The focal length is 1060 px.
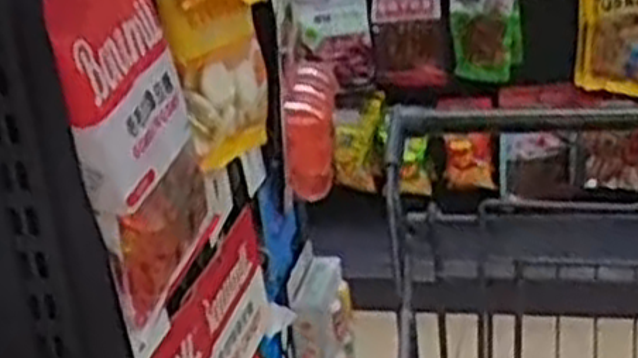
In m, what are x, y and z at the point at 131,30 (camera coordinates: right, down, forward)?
(-0.097, -0.078, 0.546)

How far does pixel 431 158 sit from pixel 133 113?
1914 mm

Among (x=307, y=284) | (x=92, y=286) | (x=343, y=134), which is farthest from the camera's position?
(x=343, y=134)

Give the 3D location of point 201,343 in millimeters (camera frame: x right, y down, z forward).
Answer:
(-76, 106, 681)

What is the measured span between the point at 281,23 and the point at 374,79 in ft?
5.82

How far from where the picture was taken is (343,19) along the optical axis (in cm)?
239.7

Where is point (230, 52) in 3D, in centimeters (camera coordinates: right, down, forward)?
(-5.5, -7.8, 65.2)

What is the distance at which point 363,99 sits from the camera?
8.393 ft

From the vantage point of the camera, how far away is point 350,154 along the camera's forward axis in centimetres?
240.7

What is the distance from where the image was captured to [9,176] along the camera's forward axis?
20.55 inches

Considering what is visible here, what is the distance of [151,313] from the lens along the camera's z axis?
535 millimetres

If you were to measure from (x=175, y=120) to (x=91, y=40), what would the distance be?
0.09 metres

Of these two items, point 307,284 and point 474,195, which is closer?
point 307,284

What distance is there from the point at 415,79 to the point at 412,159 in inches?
8.89

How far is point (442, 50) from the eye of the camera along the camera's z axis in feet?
7.95

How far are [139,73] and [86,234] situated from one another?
8.7 cm

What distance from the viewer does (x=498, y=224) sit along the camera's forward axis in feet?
3.34

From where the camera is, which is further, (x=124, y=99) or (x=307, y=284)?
(x=307, y=284)

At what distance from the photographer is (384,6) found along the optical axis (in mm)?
2407

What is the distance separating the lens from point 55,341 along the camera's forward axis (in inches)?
21.95

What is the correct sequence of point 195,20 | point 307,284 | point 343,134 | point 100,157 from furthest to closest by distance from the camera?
point 343,134 > point 307,284 > point 195,20 > point 100,157

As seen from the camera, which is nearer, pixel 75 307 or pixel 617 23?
pixel 75 307

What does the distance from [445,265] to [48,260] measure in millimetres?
554
